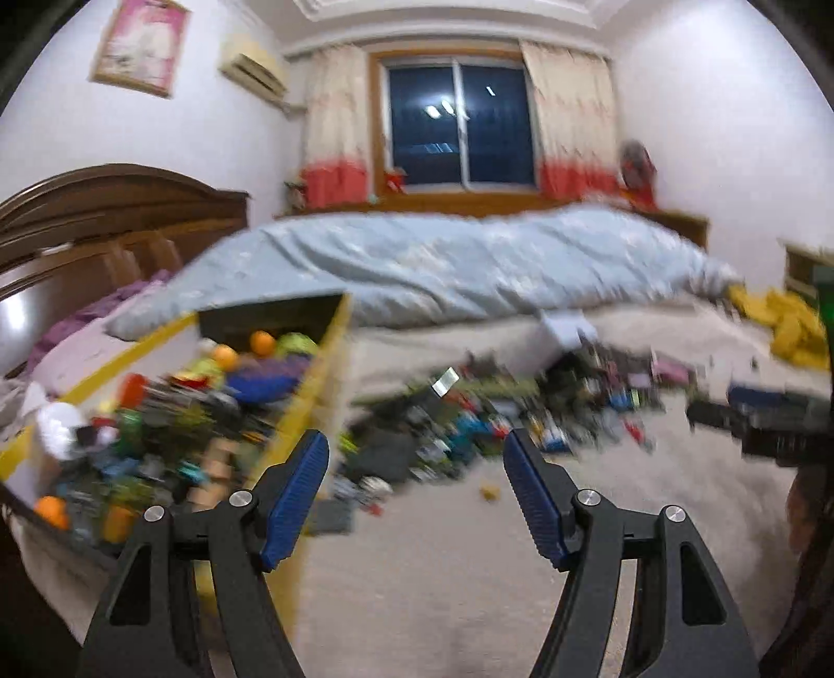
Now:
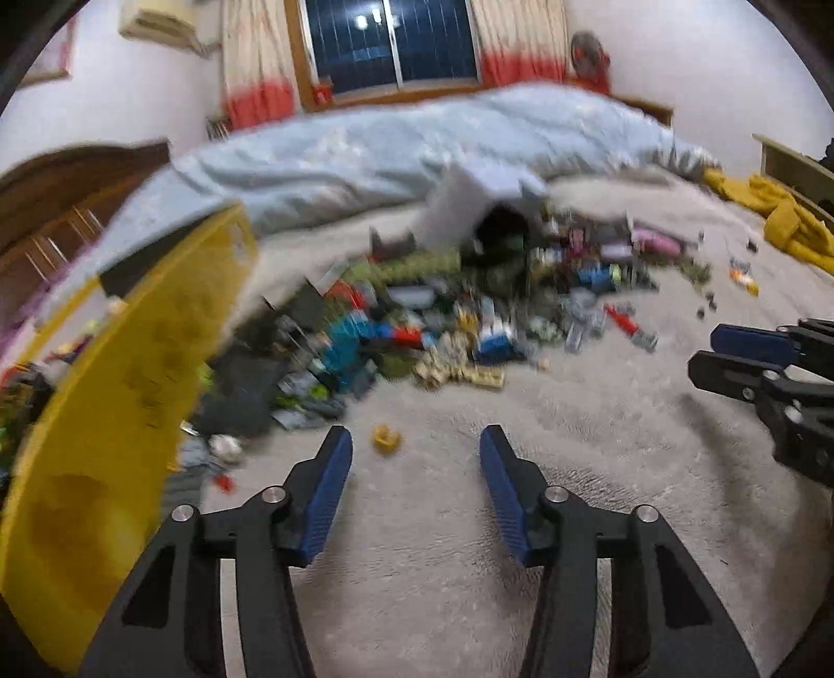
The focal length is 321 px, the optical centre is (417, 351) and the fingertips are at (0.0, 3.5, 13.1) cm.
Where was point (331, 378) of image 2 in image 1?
[451, 453]
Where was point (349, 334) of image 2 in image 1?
[467, 427]
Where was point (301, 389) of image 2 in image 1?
[433, 457]
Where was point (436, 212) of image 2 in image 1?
[523, 351]
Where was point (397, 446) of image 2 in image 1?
[495, 497]
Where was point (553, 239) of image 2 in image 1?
[595, 370]
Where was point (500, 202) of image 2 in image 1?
[568, 353]
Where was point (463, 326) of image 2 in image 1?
[535, 429]
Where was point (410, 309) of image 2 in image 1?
[503, 416]
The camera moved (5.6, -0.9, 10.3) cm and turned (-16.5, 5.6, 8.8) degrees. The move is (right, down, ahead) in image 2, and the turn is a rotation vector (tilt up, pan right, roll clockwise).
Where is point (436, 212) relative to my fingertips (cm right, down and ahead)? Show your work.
In image 1: (523, 351)
Lens distortion: too large to triangulate
Depth by eye ≈ 21.3 cm
Right of the camera ≈ 1.3 cm
Down from the camera ≈ -9.9 cm
Offset = (right, down, depth) − fingertips = (1.3, -9.9, 21.3) − (0.0, 3.5, 13.1) = (1.3, -13.4, 8.2) cm
Would the fingertips close on that exact spot? no
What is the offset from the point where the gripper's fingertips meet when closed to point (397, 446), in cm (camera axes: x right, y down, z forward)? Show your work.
In image 1: (495, 497)
Lens distortion: too large to triangulate
Depth by eye ≈ 13.9 cm
Right of the camera ≈ -0.9 cm
Down from the camera ≈ 4.3 cm
Offset = (right, down, depth) − fingertips = (-0.9, 4.3, 13.9) − (0.0, 3.5, 13.1) = (-0.9, 0.8, 0.8) cm
Would the fingertips close on that exact spot? maybe
